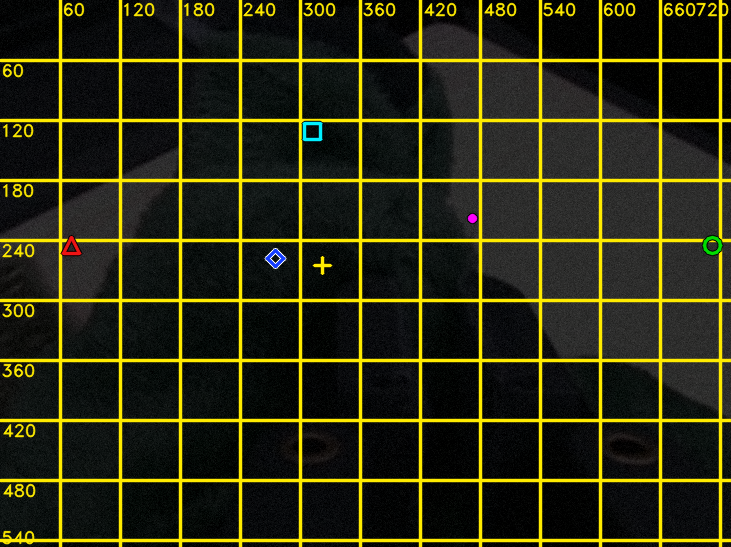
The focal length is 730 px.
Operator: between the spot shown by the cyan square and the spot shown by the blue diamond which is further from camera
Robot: The spot shown by the cyan square.
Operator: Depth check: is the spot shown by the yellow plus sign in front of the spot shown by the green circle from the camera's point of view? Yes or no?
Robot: Yes.
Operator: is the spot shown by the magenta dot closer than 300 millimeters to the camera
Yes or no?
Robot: No.
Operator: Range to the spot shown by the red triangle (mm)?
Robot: About 492 millimeters.
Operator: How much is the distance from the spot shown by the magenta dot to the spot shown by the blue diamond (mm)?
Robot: About 454 millimeters.
